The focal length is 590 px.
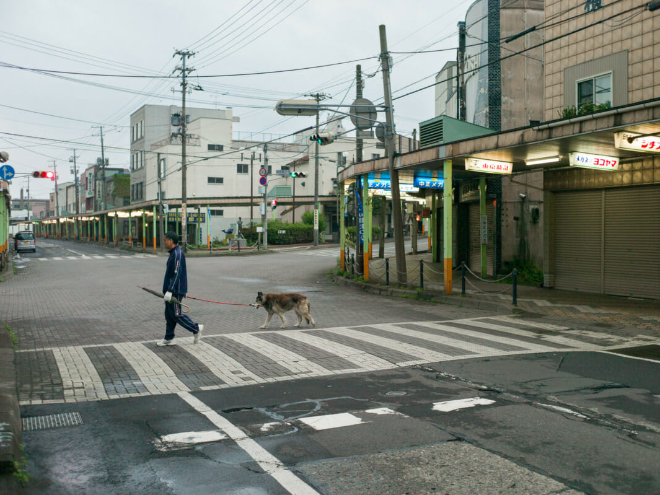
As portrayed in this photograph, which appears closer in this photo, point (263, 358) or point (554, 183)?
point (263, 358)

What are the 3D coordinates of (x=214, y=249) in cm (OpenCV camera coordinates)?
(-961, 21, 4976)

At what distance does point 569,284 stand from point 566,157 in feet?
13.8

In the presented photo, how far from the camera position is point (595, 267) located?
17.3 metres

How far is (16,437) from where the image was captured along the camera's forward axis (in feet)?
16.5

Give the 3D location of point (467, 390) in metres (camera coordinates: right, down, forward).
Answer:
(1.64, 1.71, 7.06)

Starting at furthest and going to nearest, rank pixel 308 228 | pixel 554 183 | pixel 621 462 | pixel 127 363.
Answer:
pixel 308 228, pixel 554 183, pixel 127 363, pixel 621 462

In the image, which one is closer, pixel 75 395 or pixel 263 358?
pixel 75 395

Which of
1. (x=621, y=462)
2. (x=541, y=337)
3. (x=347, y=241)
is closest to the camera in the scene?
(x=621, y=462)

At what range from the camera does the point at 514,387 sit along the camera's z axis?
23.5ft

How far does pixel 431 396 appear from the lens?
6.80 metres

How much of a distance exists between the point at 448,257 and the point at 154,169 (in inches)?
2181

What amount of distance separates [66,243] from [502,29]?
66677 mm

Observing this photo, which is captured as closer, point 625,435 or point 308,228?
point 625,435

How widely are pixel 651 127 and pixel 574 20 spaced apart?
740 centimetres

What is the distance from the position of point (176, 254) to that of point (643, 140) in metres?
10.1

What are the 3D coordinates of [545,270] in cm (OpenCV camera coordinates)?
(687, 73, 1881)

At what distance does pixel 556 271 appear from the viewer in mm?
18646

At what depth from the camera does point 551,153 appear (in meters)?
15.9

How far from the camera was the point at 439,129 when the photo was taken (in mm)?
17923

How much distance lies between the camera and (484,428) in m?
5.64

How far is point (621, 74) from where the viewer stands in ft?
54.4

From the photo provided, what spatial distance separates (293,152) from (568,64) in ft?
181
